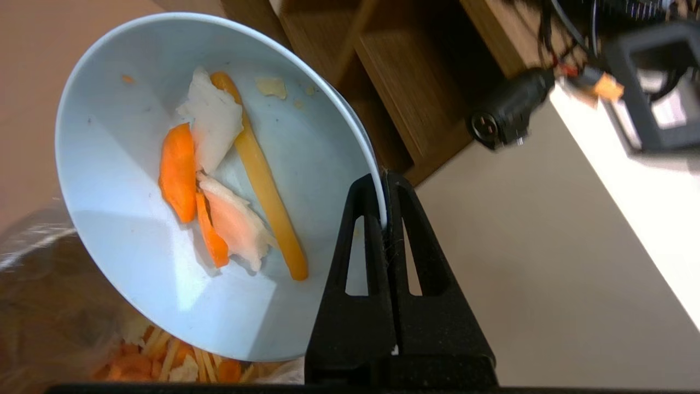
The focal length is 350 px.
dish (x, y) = (x=120, y=218)
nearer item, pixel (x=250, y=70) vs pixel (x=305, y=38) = pixel (x=250, y=70)
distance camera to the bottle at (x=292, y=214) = not in the image
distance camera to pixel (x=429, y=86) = 45.0 centimeters
